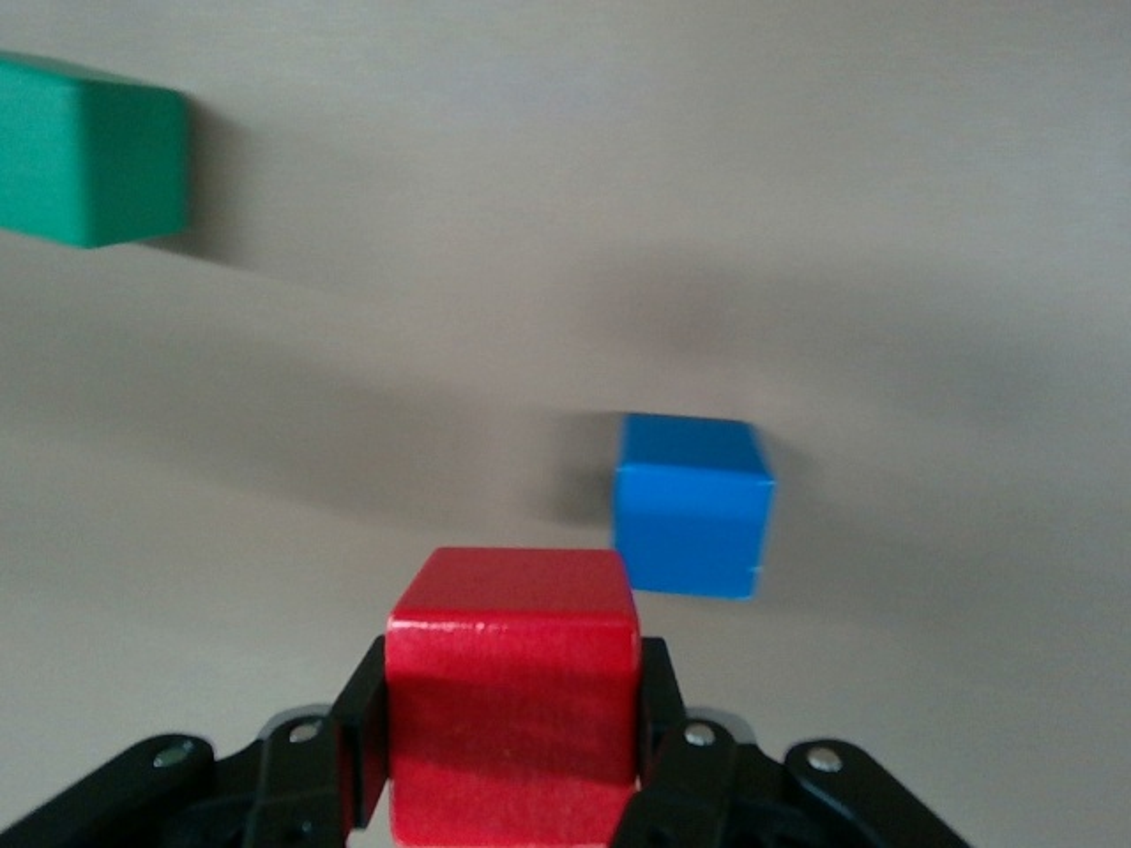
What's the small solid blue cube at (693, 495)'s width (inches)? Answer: Something like 2.0 inches.
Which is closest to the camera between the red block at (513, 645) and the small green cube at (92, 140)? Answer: It looks like the red block is nearer.
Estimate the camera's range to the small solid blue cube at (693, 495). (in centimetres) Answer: Approximately 22.3 centimetres.
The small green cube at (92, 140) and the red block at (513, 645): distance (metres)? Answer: Best guess: 0.196 metres.
